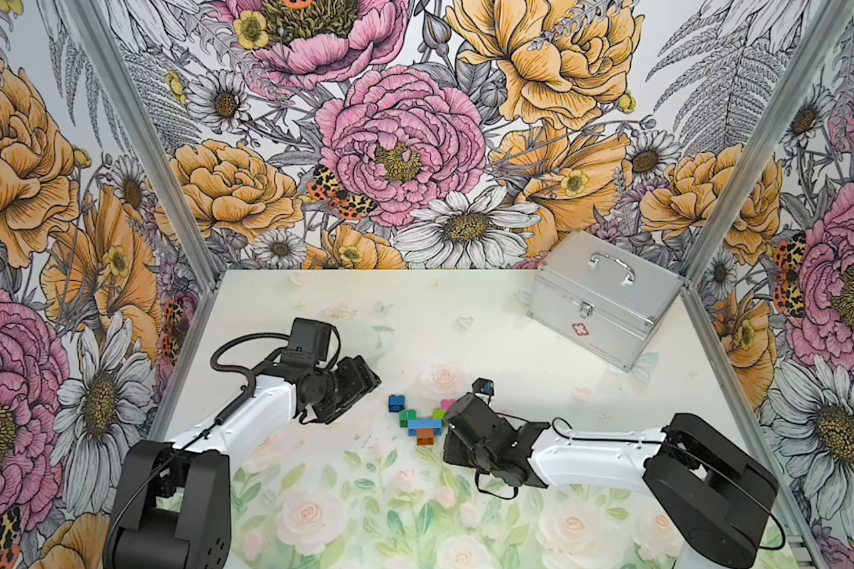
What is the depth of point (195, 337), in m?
1.184
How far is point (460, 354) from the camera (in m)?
1.110
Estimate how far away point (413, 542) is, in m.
0.844
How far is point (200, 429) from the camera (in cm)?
52.2
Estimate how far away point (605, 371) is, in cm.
106.8
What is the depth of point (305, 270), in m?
1.271
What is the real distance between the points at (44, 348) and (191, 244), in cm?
48.4
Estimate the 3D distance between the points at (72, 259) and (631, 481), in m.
0.865
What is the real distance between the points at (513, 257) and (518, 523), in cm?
63.5
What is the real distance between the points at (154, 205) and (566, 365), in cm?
92.2
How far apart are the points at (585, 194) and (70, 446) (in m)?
1.067
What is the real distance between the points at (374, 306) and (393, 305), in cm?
4.4
